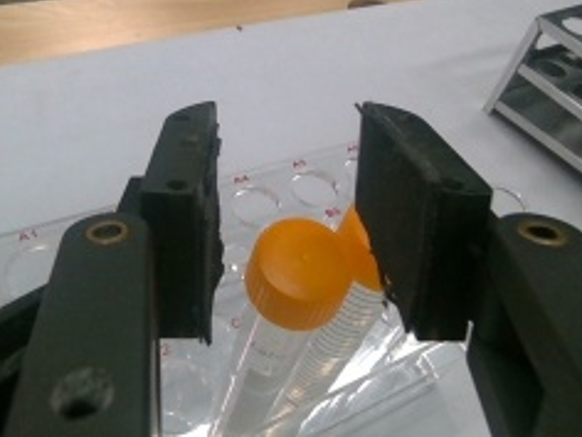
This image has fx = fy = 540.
The orange cap @ column 297, row 272 has a width of 2.0 cm.
The estimated depth of the orange cap @ column 297, row 272 from the camera is 10.5 cm.
